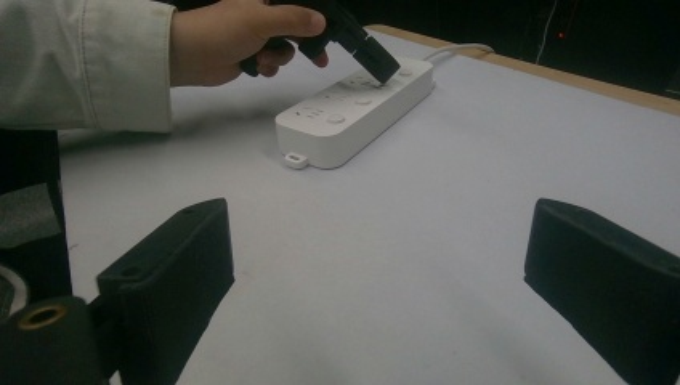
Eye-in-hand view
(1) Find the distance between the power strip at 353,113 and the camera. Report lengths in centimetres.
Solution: 30.0 cm
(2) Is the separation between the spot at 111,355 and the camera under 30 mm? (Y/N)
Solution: N
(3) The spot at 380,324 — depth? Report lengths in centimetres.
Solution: 17.6 cm
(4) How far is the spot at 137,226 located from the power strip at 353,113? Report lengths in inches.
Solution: 7.4 in
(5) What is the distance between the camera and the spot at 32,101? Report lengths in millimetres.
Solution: 281 mm
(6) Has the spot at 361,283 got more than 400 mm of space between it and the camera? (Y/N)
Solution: N
